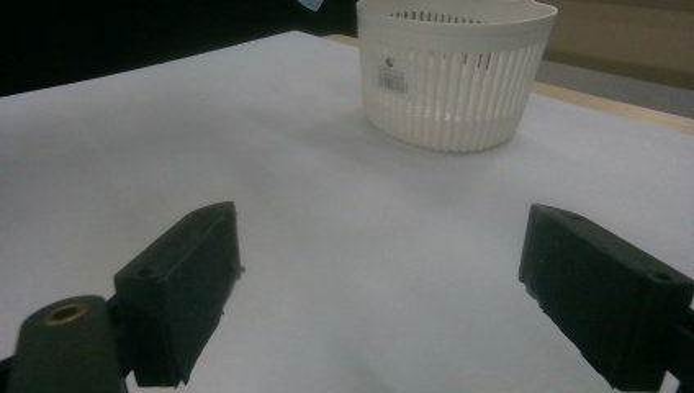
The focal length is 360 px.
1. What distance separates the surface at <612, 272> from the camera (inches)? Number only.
2.8
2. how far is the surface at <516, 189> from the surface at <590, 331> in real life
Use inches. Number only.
8.0
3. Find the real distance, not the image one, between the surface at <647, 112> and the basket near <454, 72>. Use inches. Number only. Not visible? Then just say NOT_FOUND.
9.9
